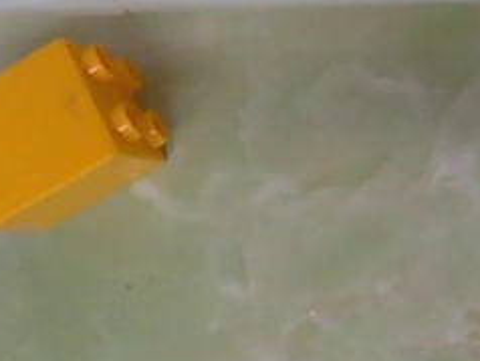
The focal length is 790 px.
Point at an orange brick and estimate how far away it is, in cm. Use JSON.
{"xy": [51, 136], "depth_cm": 18.1}
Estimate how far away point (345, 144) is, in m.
0.201
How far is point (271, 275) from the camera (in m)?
0.202
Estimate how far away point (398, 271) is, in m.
0.197
